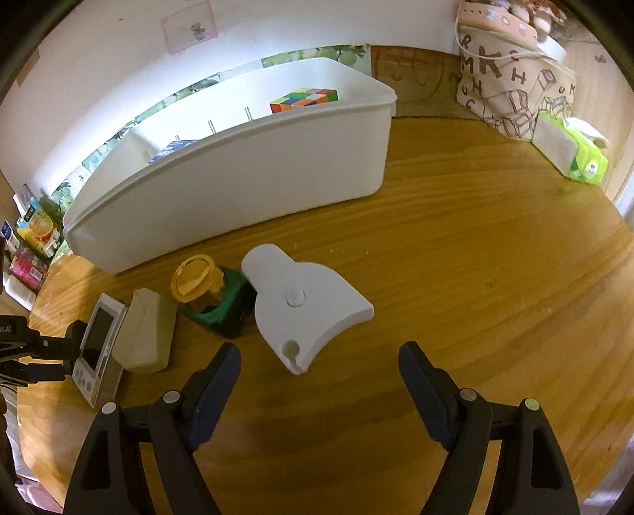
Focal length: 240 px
> Where in the image do you see a colour cube, and how far from the camera (in inches)? (Use "missing" if it's out of view.)
(305, 99), 8 inches
> Camera distance of the point at (142, 449)? A rough figure will do.
4 inches
> Where in the image do you see the cream block, and how far from the camera (in inches)? (Use "missing" if it's out of view.)
(147, 337), 5 inches
> Give the pixel coordinates of the white bin. (Use "missing" if it's out of view.)
(238, 190)
